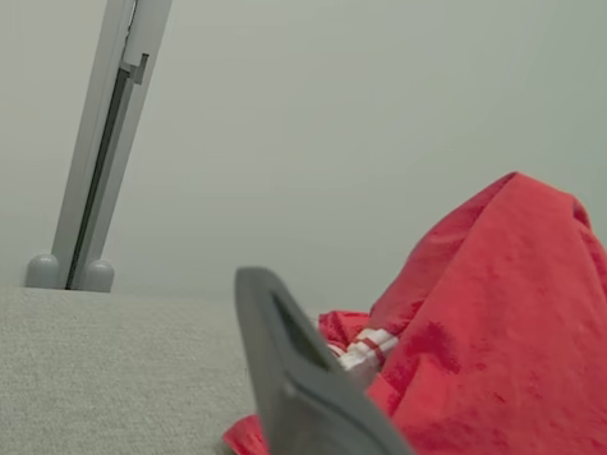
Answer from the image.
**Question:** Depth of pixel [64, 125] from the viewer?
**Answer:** Pixel [64, 125] lies at roughly 26.0 inches from the camera.

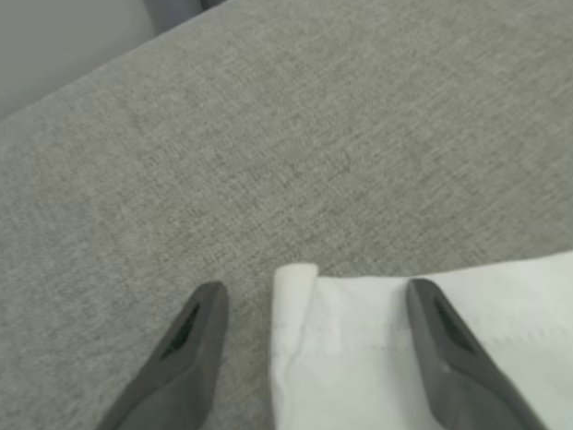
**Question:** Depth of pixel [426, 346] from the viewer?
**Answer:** Pixel [426, 346] lies at roughly 3.2 inches from the camera.

